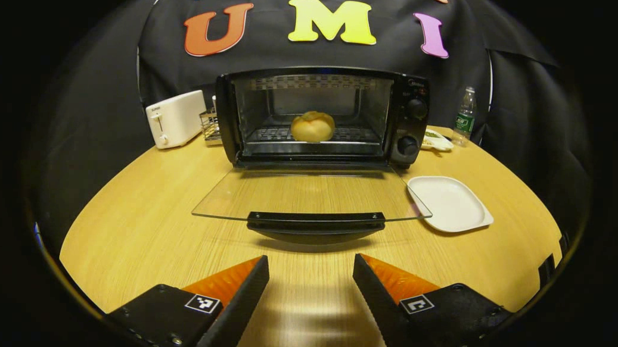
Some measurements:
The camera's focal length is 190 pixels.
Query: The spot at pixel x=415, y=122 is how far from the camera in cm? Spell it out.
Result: Twenty-five centimetres.
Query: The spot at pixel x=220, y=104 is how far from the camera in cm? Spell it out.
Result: Twenty-five centimetres.
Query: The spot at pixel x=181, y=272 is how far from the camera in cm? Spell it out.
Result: Fifteen centimetres.
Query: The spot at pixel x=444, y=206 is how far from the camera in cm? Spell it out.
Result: Twenty-three centimetres.
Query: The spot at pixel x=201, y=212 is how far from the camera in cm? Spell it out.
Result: Twenty-four centimetres.
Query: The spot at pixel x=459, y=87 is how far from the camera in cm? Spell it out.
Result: Fifty-five centimetres.
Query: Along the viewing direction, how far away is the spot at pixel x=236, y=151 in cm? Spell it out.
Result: Thirty centimetres.
